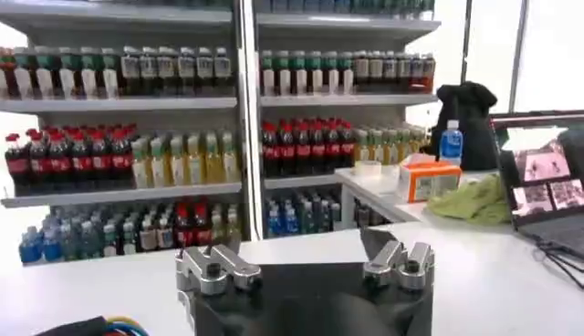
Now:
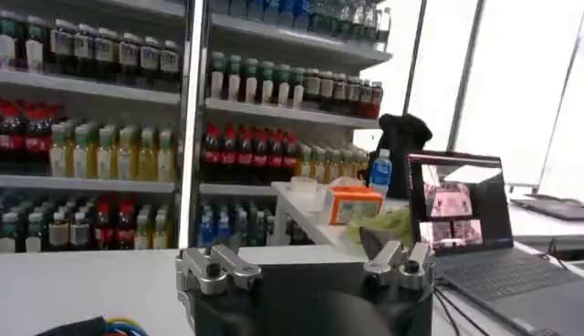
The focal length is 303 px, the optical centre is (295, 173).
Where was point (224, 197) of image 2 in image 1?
[289, 190]
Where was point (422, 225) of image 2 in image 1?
[516, 190]
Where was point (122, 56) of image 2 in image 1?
[181, 69]
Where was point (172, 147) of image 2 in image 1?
[236, 149]
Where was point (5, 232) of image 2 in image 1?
[107, 241]
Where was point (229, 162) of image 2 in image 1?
[289, 156]
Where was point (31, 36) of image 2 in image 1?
[106, 66]
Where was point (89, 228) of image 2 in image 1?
[172, 232]
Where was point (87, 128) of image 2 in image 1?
[160, 141]
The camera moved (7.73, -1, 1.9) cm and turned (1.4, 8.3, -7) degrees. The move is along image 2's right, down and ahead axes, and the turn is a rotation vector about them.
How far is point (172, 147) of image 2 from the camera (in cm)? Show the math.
In image 1: (236, 149)
Lens distortion: small
Corrected for the turn = (236, 149) rotated by (-1.4, -8.3, 7) degrees = (192, 146)
Shift in x = 192 - 172 = 20 px
Pixels from centre = 192 - 295 = -103 px
Depth = (focal length × move right - pixels from centre × move ahead) / shift = (303 × 7.73 - (-103) × 1.9) / 20 = (2342.19 - (-195.7)) / 20 = 2537.89 / 20 = 126.9 cm
